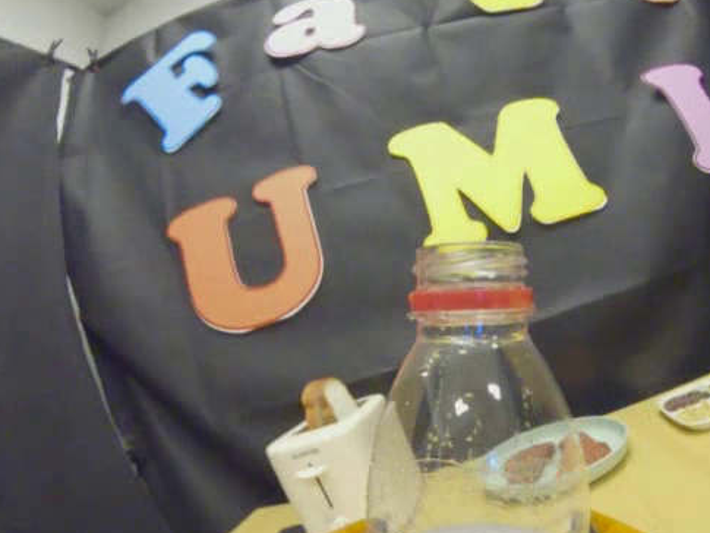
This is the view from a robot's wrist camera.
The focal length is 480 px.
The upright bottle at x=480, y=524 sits eight centimetres from the camera.
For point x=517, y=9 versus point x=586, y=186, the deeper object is point x=517, y=9.
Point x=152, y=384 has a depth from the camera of eighty-seven centimetres.
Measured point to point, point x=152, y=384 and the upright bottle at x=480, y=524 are ninety-one centimetres apart.
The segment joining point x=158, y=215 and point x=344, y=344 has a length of fifty-two centimetres.
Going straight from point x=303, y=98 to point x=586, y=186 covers sixty centimetres.
